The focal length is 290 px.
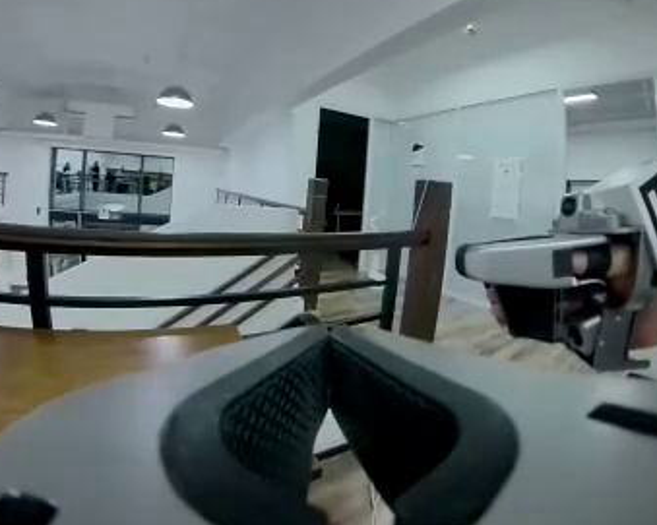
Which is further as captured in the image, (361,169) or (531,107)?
(361,169)

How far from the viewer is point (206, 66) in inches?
164.60

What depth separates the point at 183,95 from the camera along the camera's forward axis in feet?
10.951

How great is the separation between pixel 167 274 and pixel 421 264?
1.914 m

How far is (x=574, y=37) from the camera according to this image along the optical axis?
5.844 ft

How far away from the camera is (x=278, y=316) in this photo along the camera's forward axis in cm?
289.3

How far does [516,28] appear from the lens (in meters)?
2.110

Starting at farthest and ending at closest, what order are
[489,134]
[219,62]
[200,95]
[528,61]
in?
[200,95] > [219,62] > [489,134] > [528,61]

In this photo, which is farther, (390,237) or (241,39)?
(241,39)

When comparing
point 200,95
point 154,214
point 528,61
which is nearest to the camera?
point 528,61

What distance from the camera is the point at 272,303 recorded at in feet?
9.288

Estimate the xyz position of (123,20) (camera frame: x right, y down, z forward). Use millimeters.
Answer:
(-3015, -3299, 2687)

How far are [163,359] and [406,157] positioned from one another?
422.9 cm

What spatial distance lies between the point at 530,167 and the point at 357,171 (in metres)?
2.515

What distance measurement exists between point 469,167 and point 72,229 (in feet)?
12.372

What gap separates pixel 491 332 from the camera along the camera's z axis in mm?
2746

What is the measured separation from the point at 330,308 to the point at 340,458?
1936 millimetres

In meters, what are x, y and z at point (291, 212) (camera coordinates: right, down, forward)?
(-0.358, -0.482, 2.798)

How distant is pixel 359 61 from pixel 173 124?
18.802ft

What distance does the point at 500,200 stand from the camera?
2.989 meters

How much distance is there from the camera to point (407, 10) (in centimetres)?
124.5

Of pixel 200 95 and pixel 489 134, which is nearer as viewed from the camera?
pixel 489 134

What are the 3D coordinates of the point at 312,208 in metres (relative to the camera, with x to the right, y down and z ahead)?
(-0.146, -0.509, 2.732)
